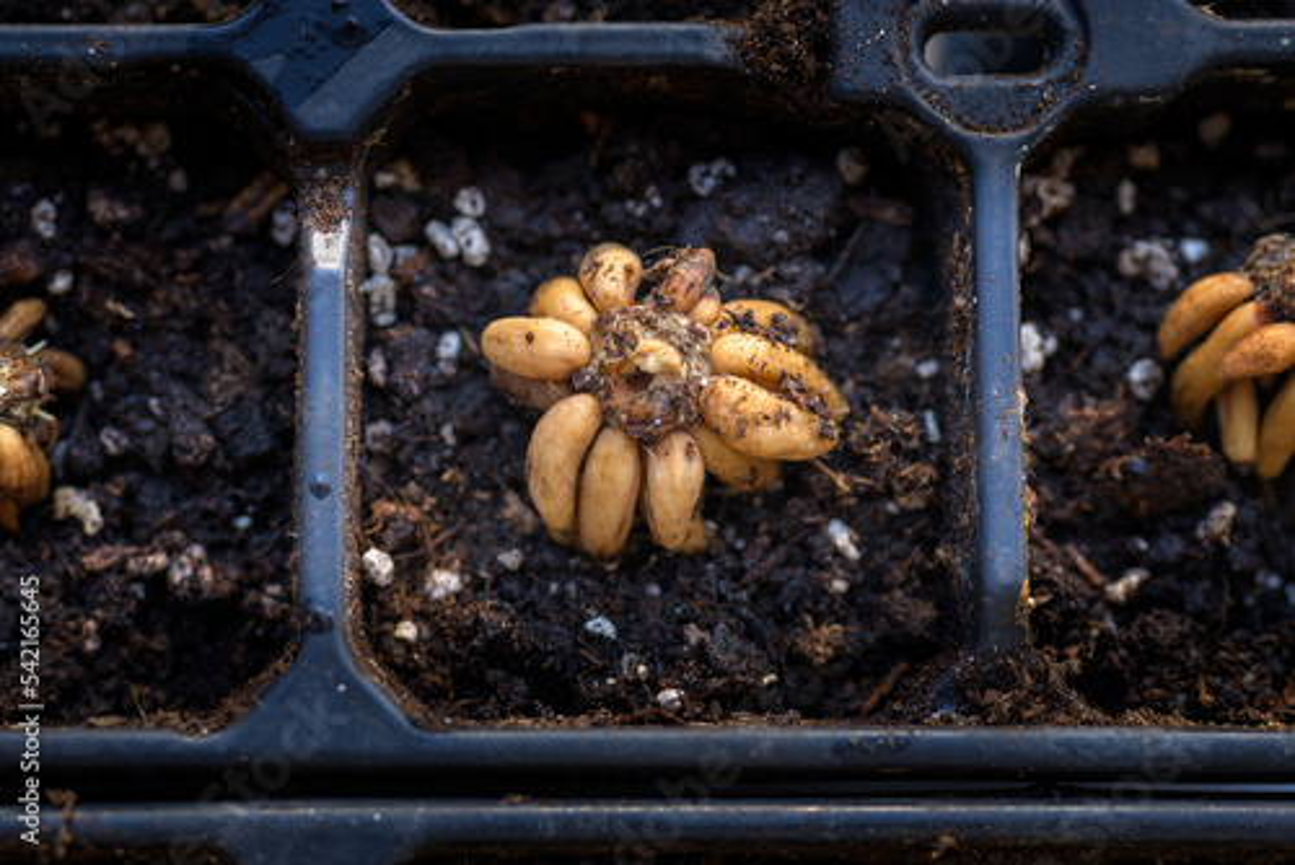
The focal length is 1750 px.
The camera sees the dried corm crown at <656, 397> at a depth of 15 centimetres.
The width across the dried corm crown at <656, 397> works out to 3 centimetres.
